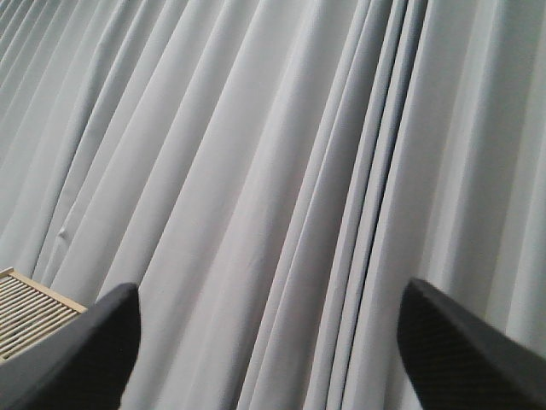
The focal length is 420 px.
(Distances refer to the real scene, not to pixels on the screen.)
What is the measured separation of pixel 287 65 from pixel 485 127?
0.48 meters

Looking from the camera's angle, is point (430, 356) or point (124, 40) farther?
point (124, 40)

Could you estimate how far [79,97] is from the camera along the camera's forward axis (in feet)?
4.26

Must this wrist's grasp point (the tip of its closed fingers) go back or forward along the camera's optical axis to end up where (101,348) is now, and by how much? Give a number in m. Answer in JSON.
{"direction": "back", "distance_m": 0.024}

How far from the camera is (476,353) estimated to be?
83mm

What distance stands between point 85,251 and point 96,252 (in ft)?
0.11

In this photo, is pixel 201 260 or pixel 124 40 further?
pixel 124 40

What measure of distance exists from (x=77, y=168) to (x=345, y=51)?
2.747 feet

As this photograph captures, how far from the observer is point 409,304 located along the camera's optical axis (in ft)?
0.38

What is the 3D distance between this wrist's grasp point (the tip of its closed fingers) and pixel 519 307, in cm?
55.1

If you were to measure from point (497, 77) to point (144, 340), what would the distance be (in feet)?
2.67

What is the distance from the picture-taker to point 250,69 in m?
0.98

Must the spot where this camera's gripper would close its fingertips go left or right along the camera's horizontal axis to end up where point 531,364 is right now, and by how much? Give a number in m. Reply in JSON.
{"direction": "right", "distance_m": 0.044}

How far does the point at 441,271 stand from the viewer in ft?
2.06

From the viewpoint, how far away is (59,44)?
1.55 metres

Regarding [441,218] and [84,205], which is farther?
[84,205]

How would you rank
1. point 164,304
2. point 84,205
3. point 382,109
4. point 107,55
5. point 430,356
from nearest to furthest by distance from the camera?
point 430,356
point 382,109
point 164,304
point 84,205
point 107,55

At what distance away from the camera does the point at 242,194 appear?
90.6 cm

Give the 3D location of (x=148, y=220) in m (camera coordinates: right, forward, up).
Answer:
(-0.294, 0.959, -0.057)

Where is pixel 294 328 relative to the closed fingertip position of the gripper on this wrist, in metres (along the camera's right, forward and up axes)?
(0.031, 0.594, -0.193)

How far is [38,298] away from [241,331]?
0.57 m

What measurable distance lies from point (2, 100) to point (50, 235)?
30.09 inches

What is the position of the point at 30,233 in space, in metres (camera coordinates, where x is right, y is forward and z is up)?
(-0.723, 1.238, -0.111)

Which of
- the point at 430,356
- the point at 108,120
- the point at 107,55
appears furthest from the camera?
the point at 107,55

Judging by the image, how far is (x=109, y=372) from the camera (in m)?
0.10

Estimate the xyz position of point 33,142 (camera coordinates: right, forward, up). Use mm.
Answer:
(-810, 1407, 179)

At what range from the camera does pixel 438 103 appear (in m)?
0.72
